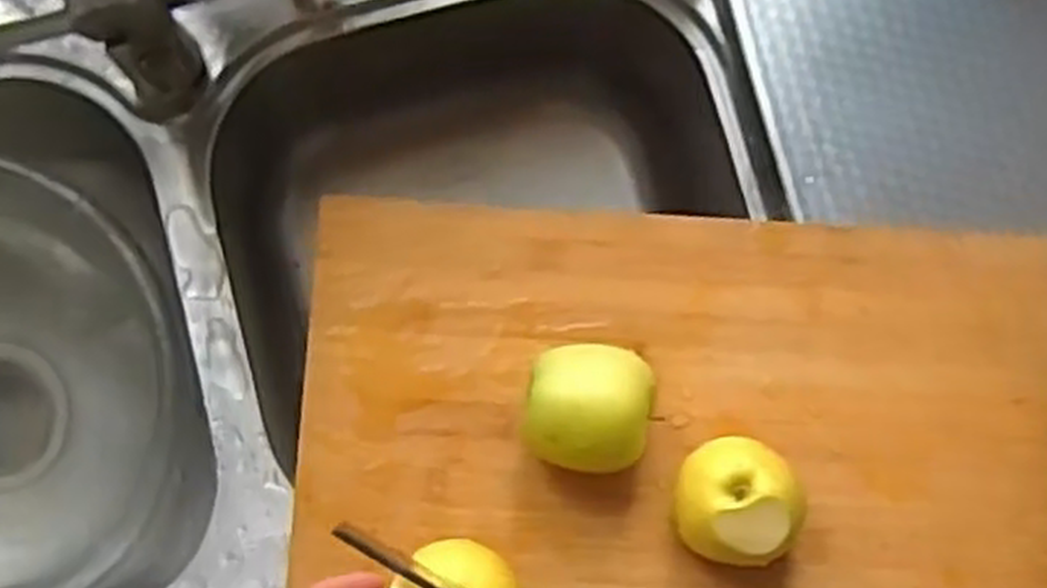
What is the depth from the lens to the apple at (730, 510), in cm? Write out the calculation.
Edges: (672, 502), (805, 502)
Actual size across the line of sight ≈ 6.8 cm
Apparent size = 805 - 672 = 133 px
Focal length ≈ 1080 px
Distance = focal length × actual size / apparent size = 1080 × 6.8 / 133 = 55.2 cm
